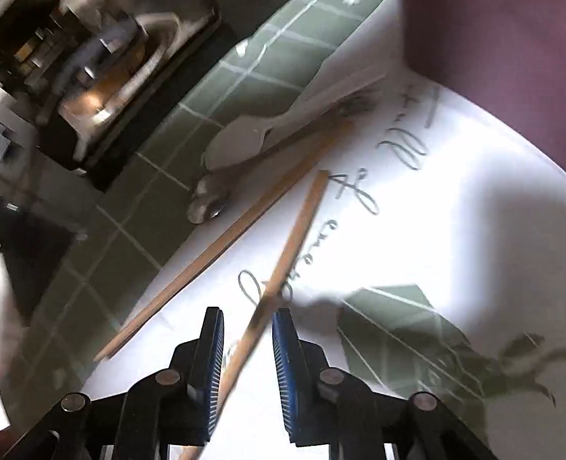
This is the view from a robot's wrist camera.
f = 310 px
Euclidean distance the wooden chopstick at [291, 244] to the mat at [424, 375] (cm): 9.0
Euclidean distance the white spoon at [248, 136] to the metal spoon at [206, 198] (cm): 4.6
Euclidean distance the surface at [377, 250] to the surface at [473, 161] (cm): 7.5
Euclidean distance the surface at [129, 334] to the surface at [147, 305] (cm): 2.2
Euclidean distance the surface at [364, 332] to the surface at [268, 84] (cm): 16.6
